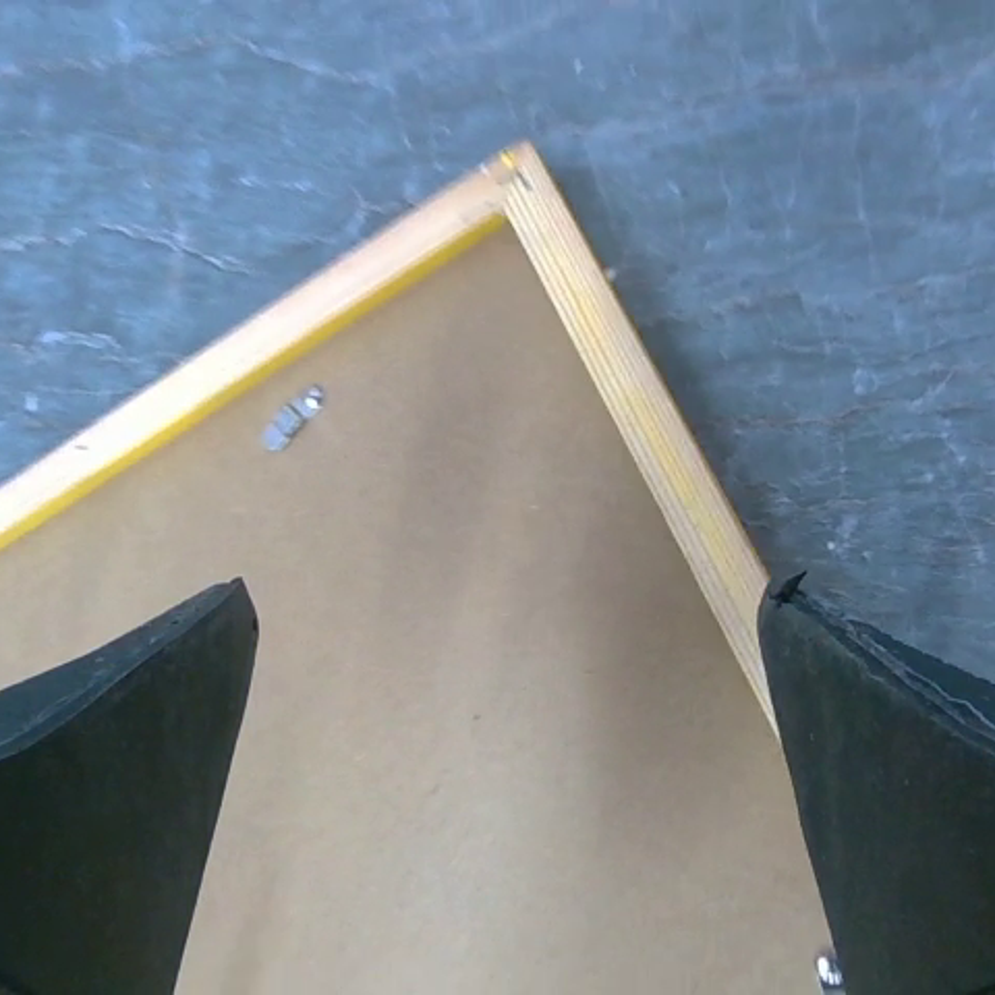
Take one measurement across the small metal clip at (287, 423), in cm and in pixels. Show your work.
Actual size ≈ 2.4 cm
Edges: (266, 446), (320, 388)
Size in the image = √((320 - 266)² + (446 - 388)²) = 79 px
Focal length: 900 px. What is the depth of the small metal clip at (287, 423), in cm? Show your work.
Depth = focal length × actual size / size in the image = 900 × 2.4 / 79 = 27.3 cm
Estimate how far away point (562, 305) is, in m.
0.25
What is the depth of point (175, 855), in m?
0.11
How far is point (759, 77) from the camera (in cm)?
24.8
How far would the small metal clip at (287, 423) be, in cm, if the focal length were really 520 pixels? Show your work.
Depth = focal length × actual size / size in the image = 520 × 2.4 / 79 = 15.8 cm
